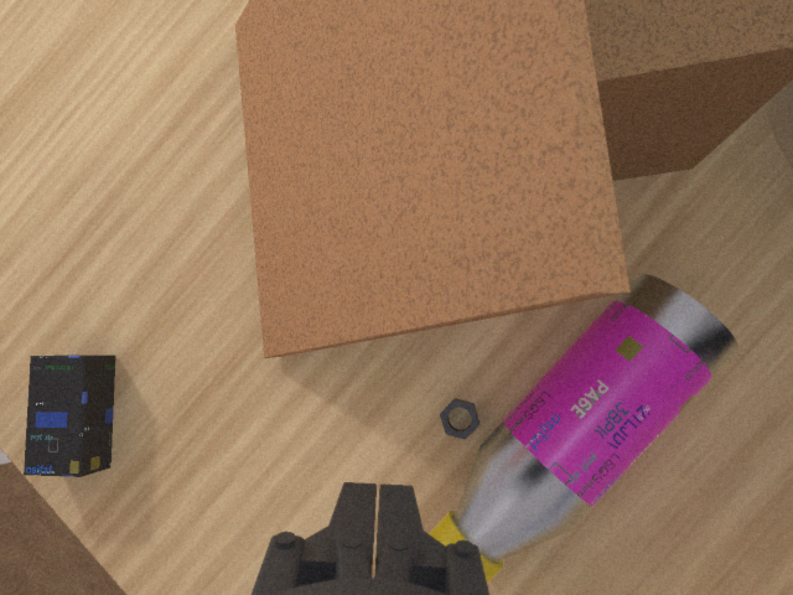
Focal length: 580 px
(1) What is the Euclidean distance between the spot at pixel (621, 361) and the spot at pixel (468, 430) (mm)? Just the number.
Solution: 76
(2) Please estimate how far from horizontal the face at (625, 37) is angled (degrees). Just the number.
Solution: 0
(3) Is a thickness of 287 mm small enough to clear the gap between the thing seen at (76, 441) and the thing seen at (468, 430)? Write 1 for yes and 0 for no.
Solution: 0
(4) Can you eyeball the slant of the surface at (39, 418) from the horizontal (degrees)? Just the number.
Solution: 0
